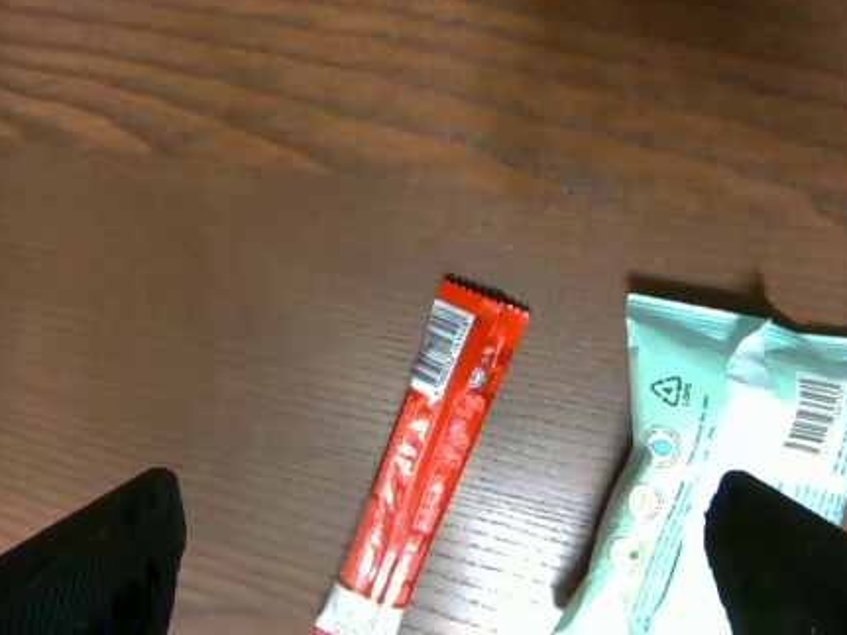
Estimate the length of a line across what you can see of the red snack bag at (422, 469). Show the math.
Actual size ≈ 2.8 cm
Edge pixels: (385, 456), (457, 483)
Apparent size = √((457 - 385)² + (483 - 456)²) = 77 px
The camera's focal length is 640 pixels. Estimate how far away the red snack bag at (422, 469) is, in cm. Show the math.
Depth = focal length × actual size / apparent size = 640 × 2.8 / 77 = 23.3 cm
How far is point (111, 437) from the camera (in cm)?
26.7
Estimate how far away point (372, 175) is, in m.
0.234
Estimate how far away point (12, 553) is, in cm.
6.7
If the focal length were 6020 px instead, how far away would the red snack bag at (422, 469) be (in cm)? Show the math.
Depth = focal length × actual size / apparent size = 6020 × 2.8 / 77 = 218.9 cm
